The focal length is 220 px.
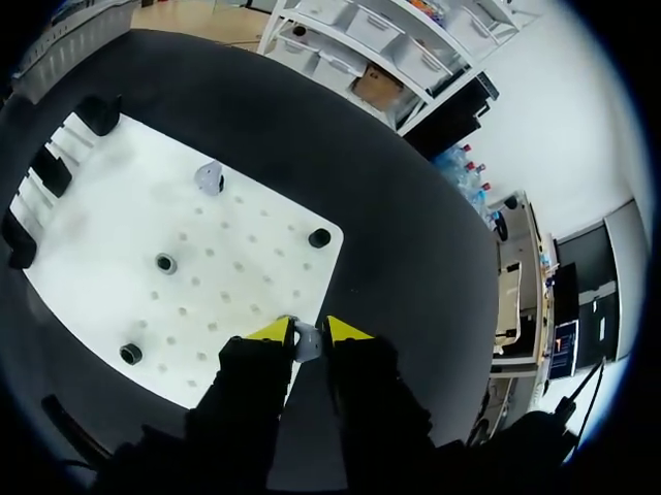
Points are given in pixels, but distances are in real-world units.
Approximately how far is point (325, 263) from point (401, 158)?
0.609ft

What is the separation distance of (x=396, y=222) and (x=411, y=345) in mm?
123

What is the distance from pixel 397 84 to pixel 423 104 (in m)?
0.236

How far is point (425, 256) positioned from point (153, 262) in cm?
24.2

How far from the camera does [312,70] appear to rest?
3.781ft

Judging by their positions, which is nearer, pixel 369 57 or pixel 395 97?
pixel 369 57

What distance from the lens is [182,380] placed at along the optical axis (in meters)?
0.089

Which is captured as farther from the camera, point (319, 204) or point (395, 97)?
point (395, 97)

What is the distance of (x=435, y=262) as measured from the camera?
22.4 cm

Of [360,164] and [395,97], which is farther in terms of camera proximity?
[395,97]

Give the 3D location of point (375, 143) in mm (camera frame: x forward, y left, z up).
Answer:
(234, -69, 114)

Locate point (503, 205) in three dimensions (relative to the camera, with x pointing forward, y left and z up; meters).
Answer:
(1.569, -1.861, 0.348)

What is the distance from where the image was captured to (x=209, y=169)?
9.9 cm

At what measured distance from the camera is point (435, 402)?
17.2 centimetres

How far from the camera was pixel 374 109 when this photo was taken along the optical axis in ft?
4.470

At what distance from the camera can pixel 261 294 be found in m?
0.127

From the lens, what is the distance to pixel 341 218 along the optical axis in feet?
0.587
